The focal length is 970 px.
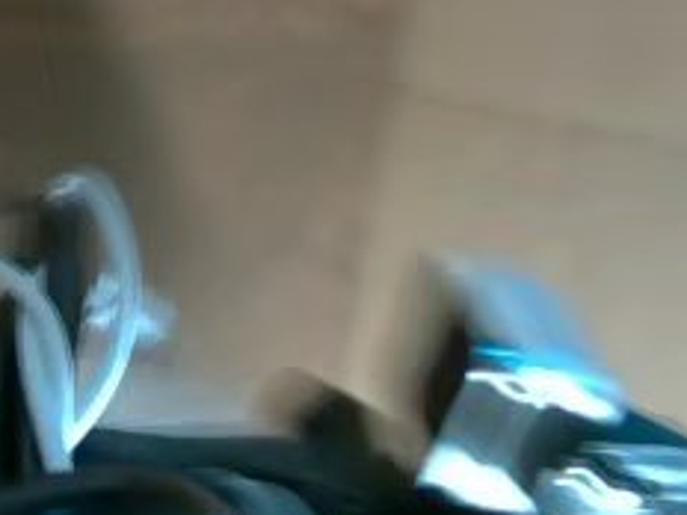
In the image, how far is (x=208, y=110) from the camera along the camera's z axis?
582 mm

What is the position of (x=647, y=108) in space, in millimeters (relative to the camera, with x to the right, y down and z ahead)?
(255, -128, 851)

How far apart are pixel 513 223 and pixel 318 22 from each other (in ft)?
0.99

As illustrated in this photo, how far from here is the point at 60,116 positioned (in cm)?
44.2

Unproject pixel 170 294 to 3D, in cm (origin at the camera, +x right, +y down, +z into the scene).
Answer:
(-10.9, 2.3, 59.2)

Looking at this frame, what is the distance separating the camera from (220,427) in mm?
717

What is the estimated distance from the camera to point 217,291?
2.146 feet

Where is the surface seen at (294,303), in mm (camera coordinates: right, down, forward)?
(-44, 38, 808)

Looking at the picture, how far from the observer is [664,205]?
0.87 meters

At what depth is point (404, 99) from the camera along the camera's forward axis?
35.98 inches

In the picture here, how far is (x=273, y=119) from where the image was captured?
0.68 m

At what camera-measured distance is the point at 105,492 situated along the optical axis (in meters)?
0.09

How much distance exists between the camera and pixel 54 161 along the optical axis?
44.7 cm

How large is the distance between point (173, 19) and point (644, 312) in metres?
0.55
